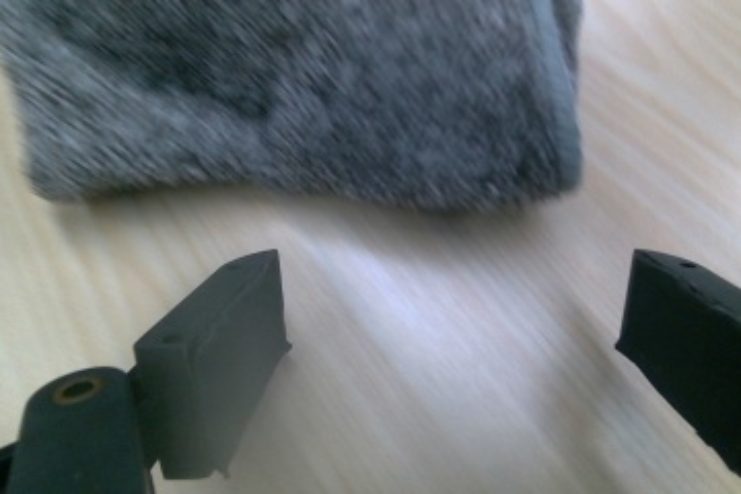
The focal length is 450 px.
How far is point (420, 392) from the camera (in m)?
0.108
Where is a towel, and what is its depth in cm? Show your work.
Location: (289, 93)
Opposite edges: (19, 106), (573, 106)
Span in pixels = 573 − 19 = 554 px
True span ≈ 16.5 cm
Depth = focal length × true span ÷ span in pixels = 450 × 16.5 ÷ 554 = 13.4 cm
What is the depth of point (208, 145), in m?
0.136
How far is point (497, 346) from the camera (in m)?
0.114
